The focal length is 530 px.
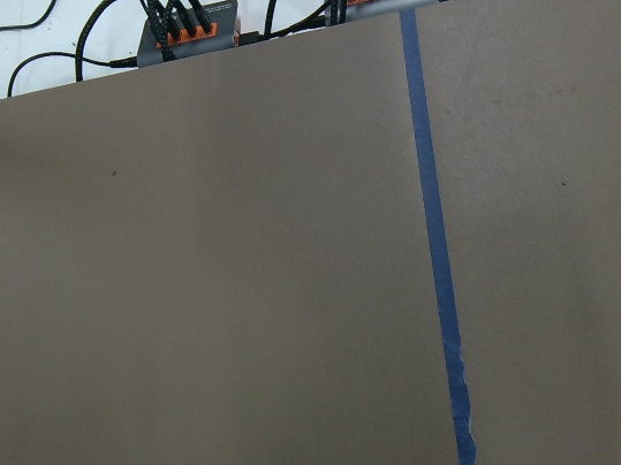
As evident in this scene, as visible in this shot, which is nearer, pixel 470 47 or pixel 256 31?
pixel 470 47

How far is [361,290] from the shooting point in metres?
0.323

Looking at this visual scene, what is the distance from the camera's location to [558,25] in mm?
334

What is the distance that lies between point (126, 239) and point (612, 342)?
0.306 metres

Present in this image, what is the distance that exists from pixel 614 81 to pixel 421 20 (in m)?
0.125

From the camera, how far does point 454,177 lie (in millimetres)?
326

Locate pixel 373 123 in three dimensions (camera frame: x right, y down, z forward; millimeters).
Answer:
(41, -71, 346)

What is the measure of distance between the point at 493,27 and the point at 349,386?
0.244 metres

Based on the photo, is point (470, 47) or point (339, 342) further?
point (470, 47)

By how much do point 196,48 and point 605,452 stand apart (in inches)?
16.71

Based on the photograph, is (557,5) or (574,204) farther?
(557,5)

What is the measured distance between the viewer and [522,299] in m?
0.302

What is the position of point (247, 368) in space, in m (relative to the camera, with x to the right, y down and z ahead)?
(-0.039, 0.084, 0.328)

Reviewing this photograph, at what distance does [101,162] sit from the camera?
0.385 metres

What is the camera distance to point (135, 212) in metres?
0.370

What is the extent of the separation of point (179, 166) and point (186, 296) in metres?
0.091

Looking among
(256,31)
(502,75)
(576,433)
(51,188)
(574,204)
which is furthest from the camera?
(256,31)

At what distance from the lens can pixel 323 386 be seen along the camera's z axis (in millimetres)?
315

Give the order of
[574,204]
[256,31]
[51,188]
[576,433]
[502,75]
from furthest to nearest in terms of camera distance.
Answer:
[256,31]
[51,188]
[502,75]
[574,204]
[576,433]

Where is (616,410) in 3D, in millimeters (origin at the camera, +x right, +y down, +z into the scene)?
(162, 94, 279)

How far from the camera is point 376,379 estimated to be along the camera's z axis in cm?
30.9

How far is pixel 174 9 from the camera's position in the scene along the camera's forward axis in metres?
0.486

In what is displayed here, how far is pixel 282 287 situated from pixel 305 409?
0.075m
